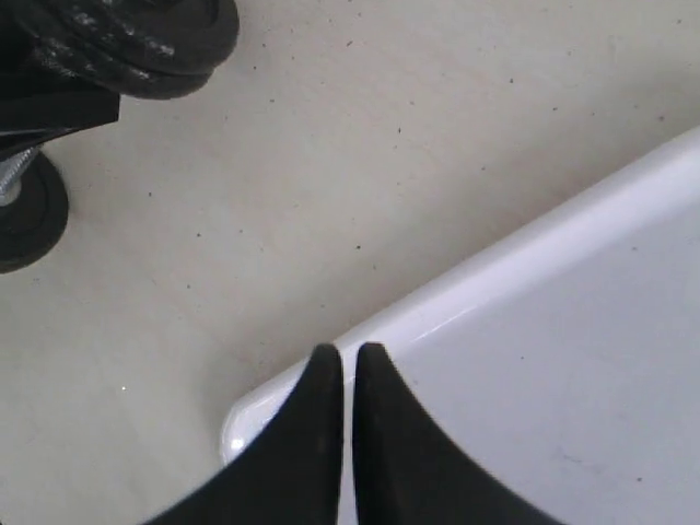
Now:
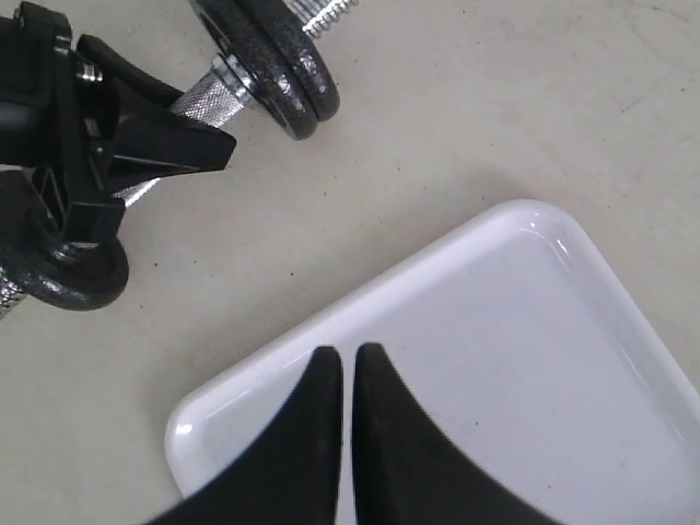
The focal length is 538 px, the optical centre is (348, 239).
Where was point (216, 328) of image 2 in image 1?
[270, 316]
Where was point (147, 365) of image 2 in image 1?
[198, 356]
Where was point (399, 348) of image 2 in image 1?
[515, 359]
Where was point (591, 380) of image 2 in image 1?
out of view
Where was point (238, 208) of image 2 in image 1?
[286, 157]
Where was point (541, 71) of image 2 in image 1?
out of view
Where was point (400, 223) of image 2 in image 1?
[515, 169]
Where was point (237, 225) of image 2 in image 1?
[286, 181]
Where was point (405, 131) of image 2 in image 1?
[520, 17]
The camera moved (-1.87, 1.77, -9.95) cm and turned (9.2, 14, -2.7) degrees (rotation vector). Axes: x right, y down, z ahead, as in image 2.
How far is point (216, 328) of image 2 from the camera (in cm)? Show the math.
In image 1: (270, 316)
Lens distortion: small
Corrected for the turn = (270, 316) rotated by (-9.2, -14, 2.7) degrees = (115, 409)
Disparity in x = 115 - 216 = -101 px
Pixels from centre = 115 - 348 = -233 px
Depth = (focal length * move right - pixels from centre * move ahead) / disparity = (538 * (-1.87) - (-233) * (-9.95)) / (-101) = (-1006.06 - 2318.35) / (-101) = -3324.41 / (-101) = 32.9 cm
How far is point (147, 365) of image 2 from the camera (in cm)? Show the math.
In image 1: (198, 356)
Lens distortion: small
Corrected for the turn = (198, 356) rotated by (-9.2, -14, 2.7) degrees = (21, 458)
Disparity in x = 21 - 147 = -126 px
Pixels from centre = 21 - 348 = -327 px
Depth = (focal length * move right - pixels from centre * move ahead) / disparity = (538 * (-1.87) - (-327) * (-9.95)) / (-126) = (-1006.06 - 3253.65) / (-126) = -4259.71 / (-126) = 33.8 cm
